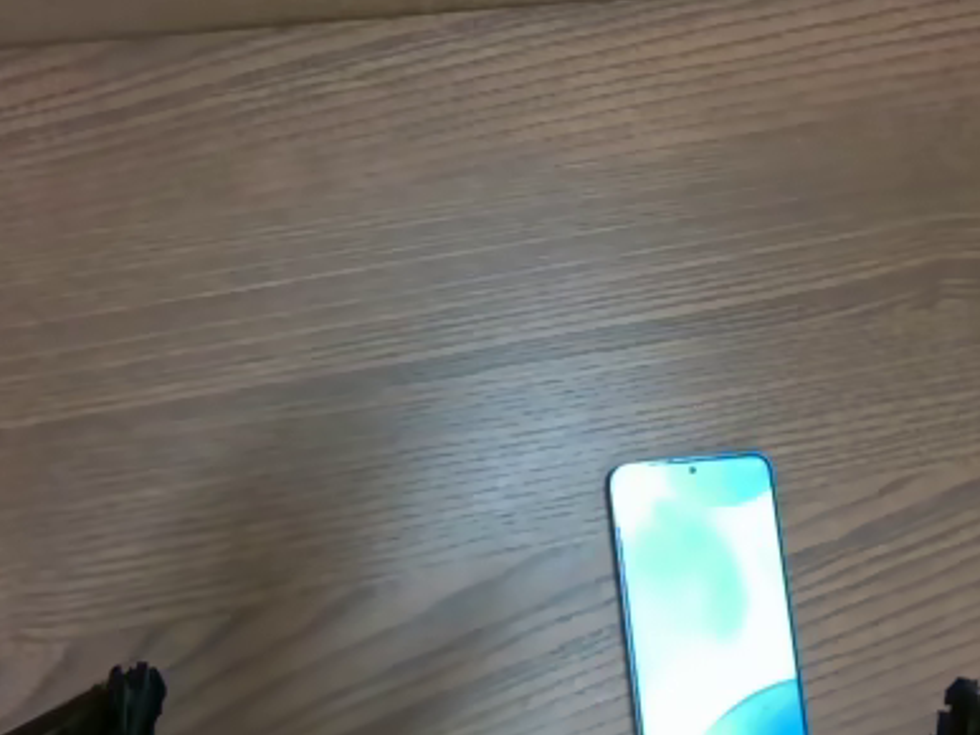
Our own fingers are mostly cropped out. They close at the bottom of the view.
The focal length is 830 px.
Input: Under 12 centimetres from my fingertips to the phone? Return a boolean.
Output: False
